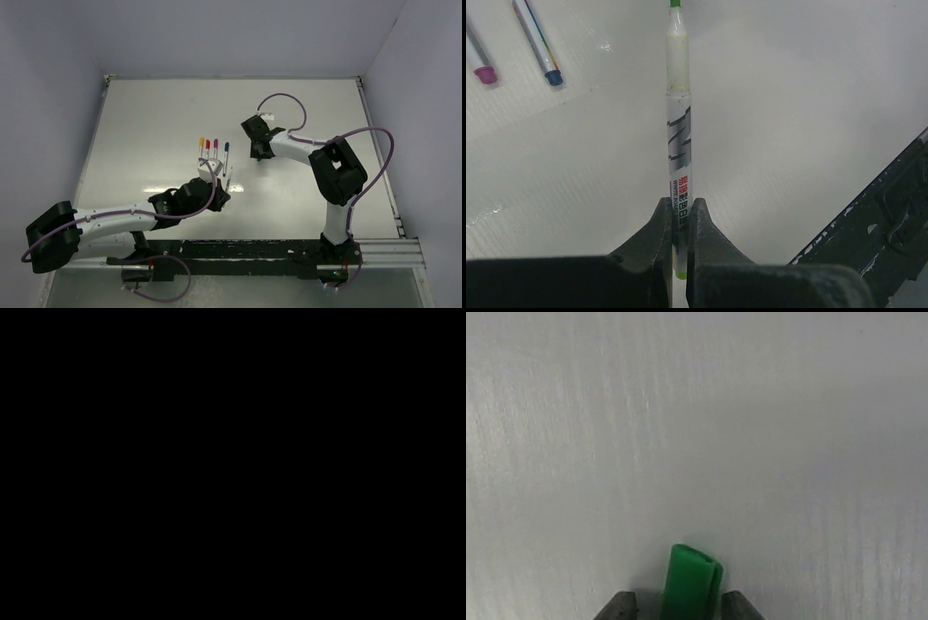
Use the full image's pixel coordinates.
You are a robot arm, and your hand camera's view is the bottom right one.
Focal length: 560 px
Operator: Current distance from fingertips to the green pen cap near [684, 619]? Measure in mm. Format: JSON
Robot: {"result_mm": 6}
